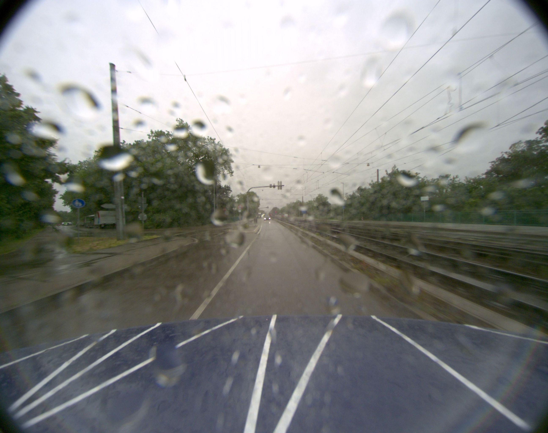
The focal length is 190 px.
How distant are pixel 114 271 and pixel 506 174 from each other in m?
53.3

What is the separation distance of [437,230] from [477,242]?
8.00m

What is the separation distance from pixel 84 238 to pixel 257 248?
1757 centimetres

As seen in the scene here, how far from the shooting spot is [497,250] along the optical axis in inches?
288

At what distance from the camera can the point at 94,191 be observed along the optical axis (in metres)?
40.9

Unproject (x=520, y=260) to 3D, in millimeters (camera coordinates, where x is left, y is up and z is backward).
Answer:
(-7493, -1279, -5879)

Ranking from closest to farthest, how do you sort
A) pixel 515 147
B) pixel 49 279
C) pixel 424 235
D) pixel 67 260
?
pixel 49 279
pixel 67 260
pixel 424 235
pixel 515 147

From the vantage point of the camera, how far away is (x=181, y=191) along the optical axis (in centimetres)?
3244

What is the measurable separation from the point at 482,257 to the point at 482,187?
3541cm

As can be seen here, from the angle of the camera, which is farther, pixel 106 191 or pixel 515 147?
pixel 106 191

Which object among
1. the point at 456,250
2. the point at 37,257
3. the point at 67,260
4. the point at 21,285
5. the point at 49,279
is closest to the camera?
the point at 21,285

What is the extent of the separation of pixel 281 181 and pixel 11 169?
2432 centimetres

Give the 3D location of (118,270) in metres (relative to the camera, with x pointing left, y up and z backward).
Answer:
(4.74, -1.58, -5.82)

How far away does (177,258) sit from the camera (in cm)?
792

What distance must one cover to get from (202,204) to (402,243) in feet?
102

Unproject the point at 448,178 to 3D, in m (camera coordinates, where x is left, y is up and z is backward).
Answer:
(-47.91, 10.99, -53.01)

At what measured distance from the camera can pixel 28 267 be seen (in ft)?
21.6

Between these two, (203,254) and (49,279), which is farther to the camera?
(203,254)

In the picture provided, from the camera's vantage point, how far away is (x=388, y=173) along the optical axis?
3890 cm

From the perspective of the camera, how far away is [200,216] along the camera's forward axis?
33.1 meters

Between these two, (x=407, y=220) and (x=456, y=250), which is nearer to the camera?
(x=456, y=250)

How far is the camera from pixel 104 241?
1487 cm

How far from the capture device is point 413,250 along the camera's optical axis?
25.6ft
